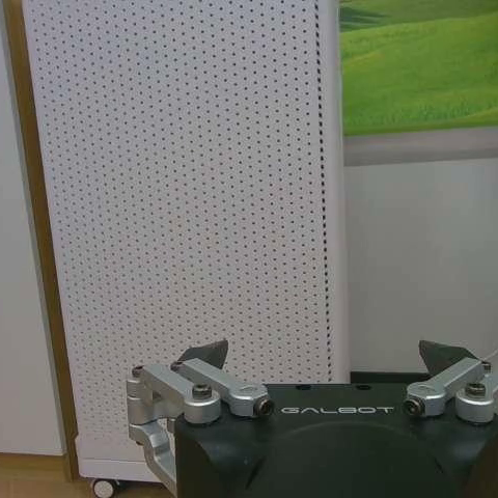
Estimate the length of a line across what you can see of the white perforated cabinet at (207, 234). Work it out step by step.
True size ≈ 53.1 cm
Edge pixels: (54, 240), (339, 230)
Size in the image = √((339 − 54)² + (240 − 230)²) = 285 px
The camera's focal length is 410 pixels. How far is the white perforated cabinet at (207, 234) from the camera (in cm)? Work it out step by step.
Distance = focal length × true size / size in the image = 410 × 53.1 / 285 = 76.4 cm
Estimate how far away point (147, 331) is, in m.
0.761
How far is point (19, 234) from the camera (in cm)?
79.7
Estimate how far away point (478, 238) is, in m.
1.139
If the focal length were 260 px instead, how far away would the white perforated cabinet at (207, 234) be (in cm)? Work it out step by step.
Distance = focal length × true size / size in the image = 260 × 53.1 / 285 = 48.4 cm
